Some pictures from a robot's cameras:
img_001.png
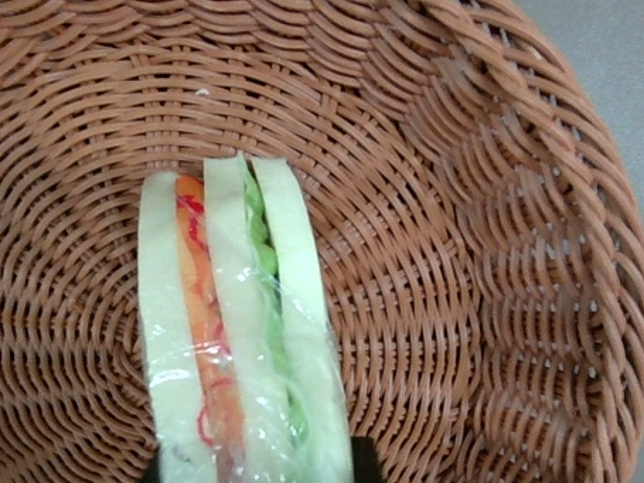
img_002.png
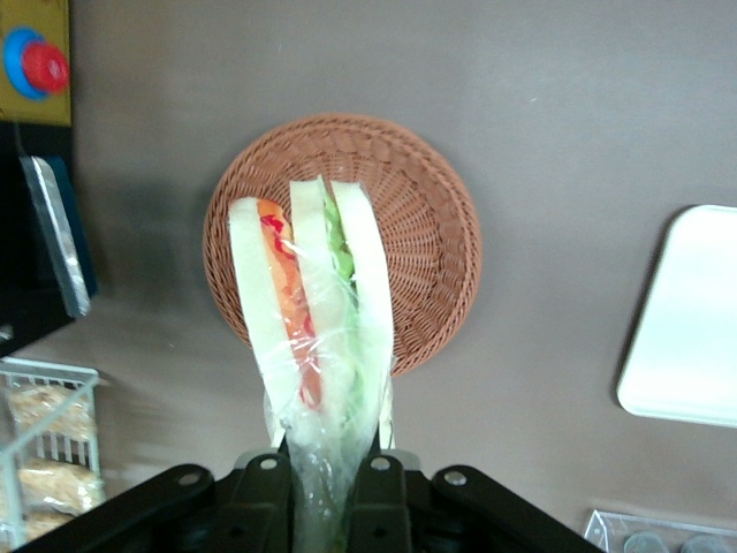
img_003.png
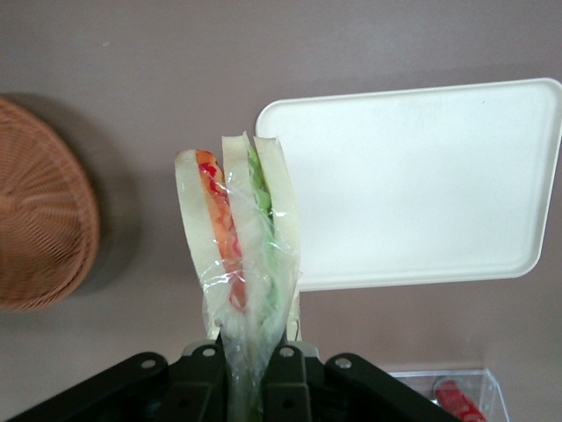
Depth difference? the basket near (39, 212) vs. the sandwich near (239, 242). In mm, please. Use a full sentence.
The distance from the camera to the basket near (39, 212) exceeds that to the sandwich near (239, 242) by 324 millimeters.
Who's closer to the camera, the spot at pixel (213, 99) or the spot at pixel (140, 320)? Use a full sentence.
Comparing the spot at pixel (213, 99) and the spot at pixel (140, 320), the smaller distance from the camera belongs to the spot at pixel (213, 99).
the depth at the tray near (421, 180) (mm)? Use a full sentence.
The distance from the camera to the tray near (421, 180) comes out to 451 millimeters.
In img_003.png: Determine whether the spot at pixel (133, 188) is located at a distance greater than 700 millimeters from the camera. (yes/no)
No
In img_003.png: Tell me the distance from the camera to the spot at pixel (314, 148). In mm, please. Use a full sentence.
In camera coordinates, the spot at pixel (314, 148) has a depth of 440 millimeters.
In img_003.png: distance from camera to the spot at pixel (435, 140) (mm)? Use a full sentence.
The range from the camera to the spot at pixel (435, 140) is 434 millimeters.
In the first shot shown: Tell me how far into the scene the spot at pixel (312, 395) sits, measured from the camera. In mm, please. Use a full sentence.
The distance from the camera to the spot at pixel (312, 395) is 134 millimeters.
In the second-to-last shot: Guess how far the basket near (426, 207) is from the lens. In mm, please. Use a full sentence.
Measured from the camera, the basket near (426, 207) is 488 millimeters away.
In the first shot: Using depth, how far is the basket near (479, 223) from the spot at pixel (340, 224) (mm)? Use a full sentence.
Going straight from the basket near (479, 223) to the spot at pixel (340, 224) covers 46 millimeters.
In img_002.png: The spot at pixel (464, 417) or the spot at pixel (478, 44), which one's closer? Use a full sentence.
Measured from the camera, the closer of the spot at pixel (478, 44) and the spot at pixel (464, 417) is the spot at pixel (478, 44).
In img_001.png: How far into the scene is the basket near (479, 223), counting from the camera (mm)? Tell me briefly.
The depth of the basket near (479, 223) is 184 millimeters.
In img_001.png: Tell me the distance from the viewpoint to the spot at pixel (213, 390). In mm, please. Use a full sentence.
The camera depth at the spot at pixel (213, 390) is 130 millimeters.
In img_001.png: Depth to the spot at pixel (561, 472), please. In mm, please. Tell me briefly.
The depth of the spot at pixel (561, 472) is 169 millimeters.
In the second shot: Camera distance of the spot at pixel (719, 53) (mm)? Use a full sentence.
Along the camera's viewing axis, the spot at pixel (719, 53) is 438 millimeters out.
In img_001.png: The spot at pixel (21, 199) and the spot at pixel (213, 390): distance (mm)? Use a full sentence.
Measured point to point, the spot at pixel (21, 199) and the spot at pixel (213, 390) are 117 millimeters apart.
